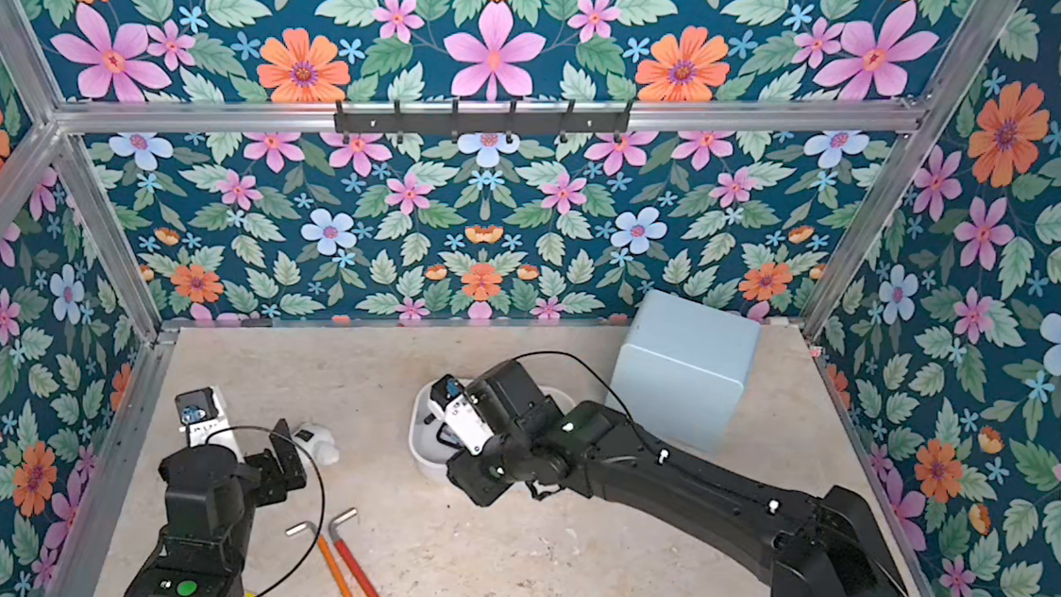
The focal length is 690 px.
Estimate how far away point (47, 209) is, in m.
0.977
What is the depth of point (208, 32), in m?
0.870
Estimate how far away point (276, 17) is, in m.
0.859
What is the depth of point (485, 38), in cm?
88.4
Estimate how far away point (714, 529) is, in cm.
53.9
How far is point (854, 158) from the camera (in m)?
1.020
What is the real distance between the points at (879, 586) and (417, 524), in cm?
60.1
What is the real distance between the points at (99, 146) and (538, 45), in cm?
63.9
